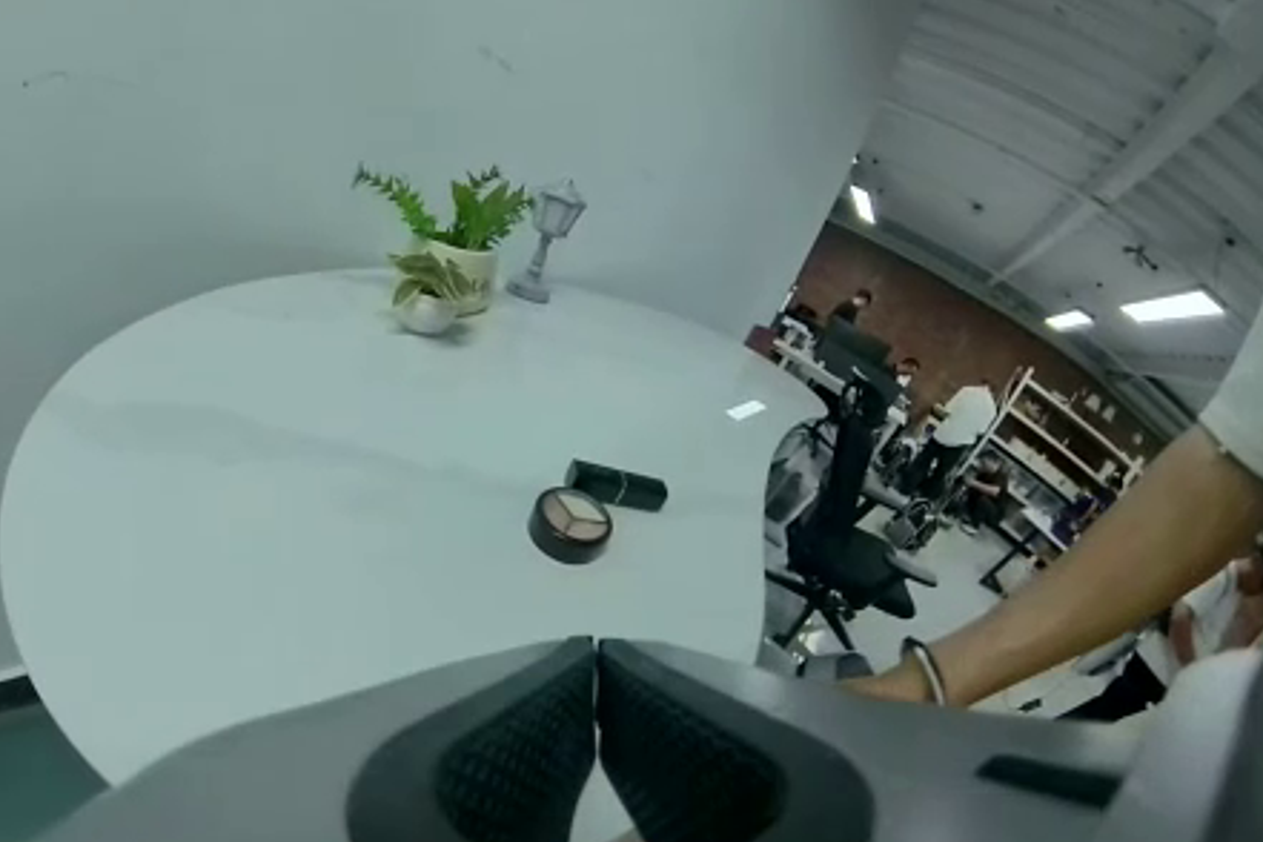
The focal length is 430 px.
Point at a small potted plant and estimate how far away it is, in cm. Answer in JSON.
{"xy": [433, 290], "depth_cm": 39.5}
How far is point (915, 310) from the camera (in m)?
4.123
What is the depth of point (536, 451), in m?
0.328
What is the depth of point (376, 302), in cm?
45.1
